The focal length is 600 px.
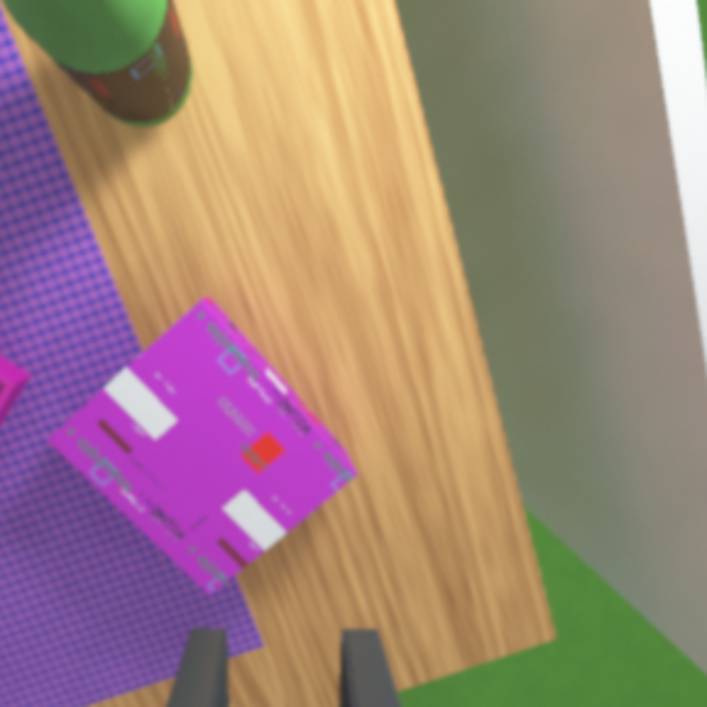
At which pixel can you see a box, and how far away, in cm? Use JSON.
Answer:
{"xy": [206, 448], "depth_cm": 37.3}

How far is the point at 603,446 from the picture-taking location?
1.637ft

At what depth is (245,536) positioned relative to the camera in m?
0.386

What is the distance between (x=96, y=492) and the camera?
0.418m

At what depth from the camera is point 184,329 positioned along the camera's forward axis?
35.9cm

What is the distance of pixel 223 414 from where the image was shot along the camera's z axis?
0.371 m

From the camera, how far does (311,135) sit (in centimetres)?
40.9

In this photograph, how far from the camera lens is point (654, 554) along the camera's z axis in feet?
1.546

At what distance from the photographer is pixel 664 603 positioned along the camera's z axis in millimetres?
480
